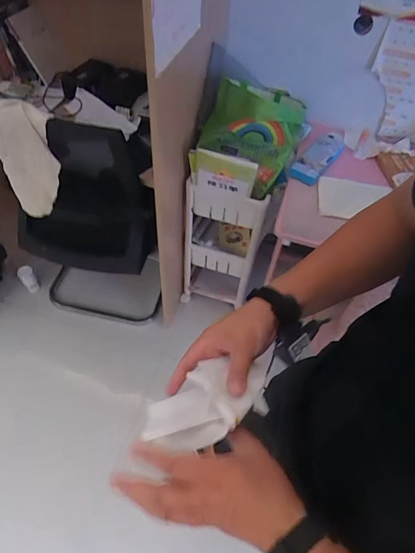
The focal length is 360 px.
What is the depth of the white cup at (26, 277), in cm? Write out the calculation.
Endpoints: (21, 266), (35, 292)
Actual size ≈ 13.8 cm
Size in the image = √((35 − 21)² + (292 − 266)²) = 30 px
Distance = focal length × actual size ÷ size in the image = 360 × 13.8 ÷ 30 = 165.6 cm
